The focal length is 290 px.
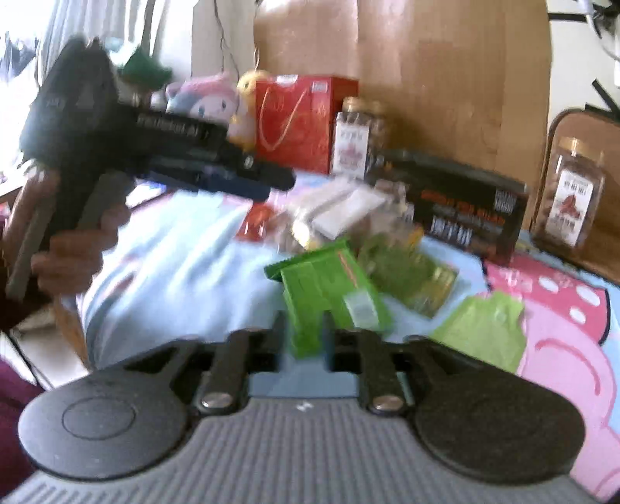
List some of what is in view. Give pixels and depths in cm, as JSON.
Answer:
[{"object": "loose green wrapper", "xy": [484, 328], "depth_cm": 17.2}, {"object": "green snack box", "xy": [329, 291], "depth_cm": 19.5}, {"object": "yellow-green bag", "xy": [411, 272], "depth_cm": 23.0}]

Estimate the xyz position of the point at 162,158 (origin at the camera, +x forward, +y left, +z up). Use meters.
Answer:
(0.148, 0.081, 0.052)

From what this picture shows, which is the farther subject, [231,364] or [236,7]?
[236,7]

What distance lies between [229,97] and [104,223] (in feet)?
1.746

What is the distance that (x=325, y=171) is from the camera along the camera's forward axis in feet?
1.794

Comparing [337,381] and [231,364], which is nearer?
[231,364]

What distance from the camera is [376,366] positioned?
70 millimetres

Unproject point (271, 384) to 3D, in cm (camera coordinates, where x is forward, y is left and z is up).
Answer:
(15.3, 1.7, -7.8)

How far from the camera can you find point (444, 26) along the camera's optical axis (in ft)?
1.242

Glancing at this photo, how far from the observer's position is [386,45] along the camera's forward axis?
48.0 centimetres

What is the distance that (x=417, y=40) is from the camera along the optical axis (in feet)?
1.414

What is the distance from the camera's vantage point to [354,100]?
456 millimetres

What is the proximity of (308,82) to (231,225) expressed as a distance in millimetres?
344

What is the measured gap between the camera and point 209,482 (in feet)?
0.111

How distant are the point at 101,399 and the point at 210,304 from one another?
0.166m

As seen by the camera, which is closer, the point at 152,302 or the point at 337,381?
the point at 337,381

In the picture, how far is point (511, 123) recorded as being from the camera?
1.248 ft
